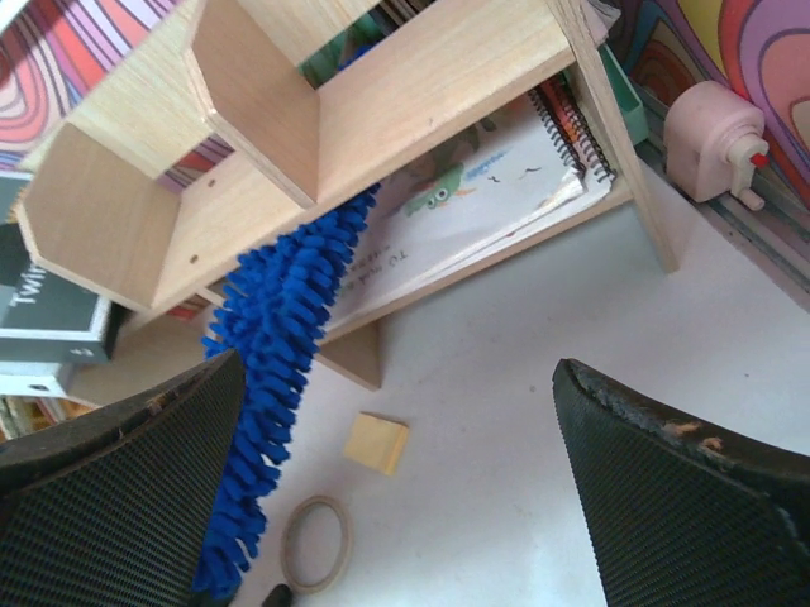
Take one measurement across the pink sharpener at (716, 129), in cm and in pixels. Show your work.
Physical size ~ 9.7 cm
Endpoints: (710, 200), (721, 85)
Size in the image = sqrt((721 - 710)**2 + (200 - 85)**2) = 116 px
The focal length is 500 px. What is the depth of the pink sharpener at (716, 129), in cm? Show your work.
Depth = focal length * physical size / size in the image = 500 * 9.7 / 116 = 41.8 cm
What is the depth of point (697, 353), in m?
0.396
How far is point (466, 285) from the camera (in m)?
0.567
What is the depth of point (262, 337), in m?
0.323
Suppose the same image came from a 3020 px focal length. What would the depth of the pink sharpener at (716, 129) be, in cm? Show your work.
Depth = focal length * physical size / size in the image = 3020 * 9.7 / 116 = 252.5 cm
